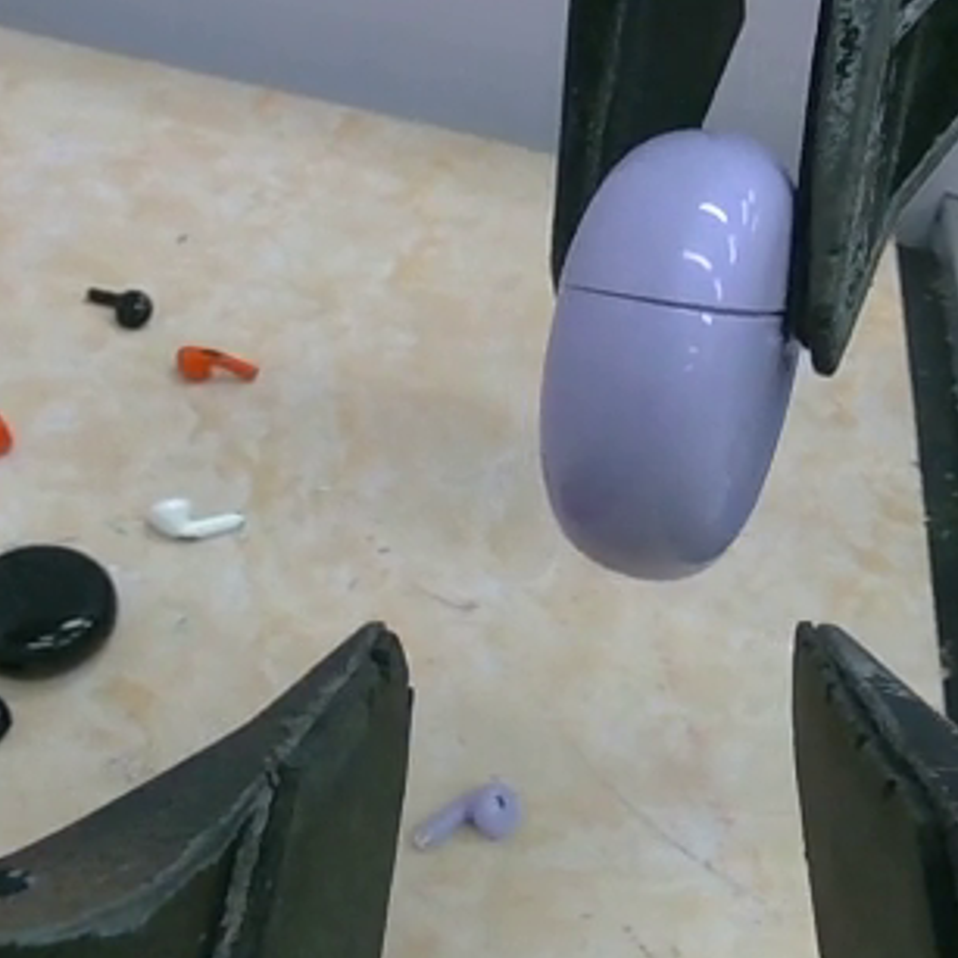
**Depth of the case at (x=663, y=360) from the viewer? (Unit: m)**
Roughly 0.115m from the viewpoint.

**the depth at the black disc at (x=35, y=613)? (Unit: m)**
The depth is 0.383m.

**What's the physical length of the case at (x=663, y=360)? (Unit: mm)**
I make the case at (x=663, y=360) about 46mm.

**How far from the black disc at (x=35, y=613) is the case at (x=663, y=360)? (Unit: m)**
Just about 0.328m.

